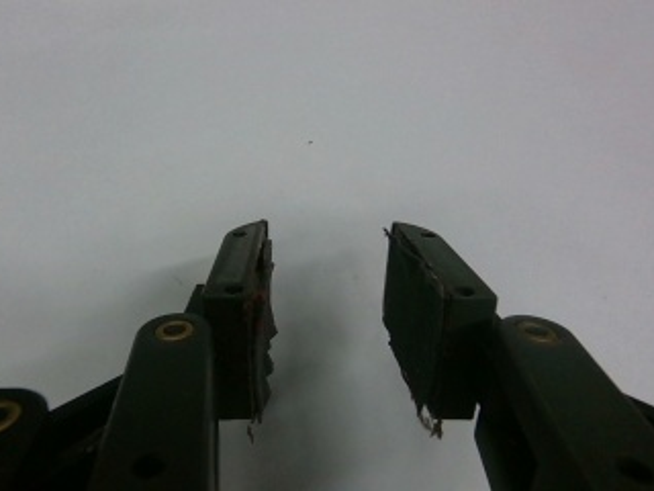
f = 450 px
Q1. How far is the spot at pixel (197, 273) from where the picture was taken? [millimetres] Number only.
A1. 134

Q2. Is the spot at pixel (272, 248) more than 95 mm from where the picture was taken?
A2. yes

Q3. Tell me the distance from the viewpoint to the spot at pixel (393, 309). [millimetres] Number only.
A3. 102

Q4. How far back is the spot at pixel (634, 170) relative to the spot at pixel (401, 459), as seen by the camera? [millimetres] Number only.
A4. 65

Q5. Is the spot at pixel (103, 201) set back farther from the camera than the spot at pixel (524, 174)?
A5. no

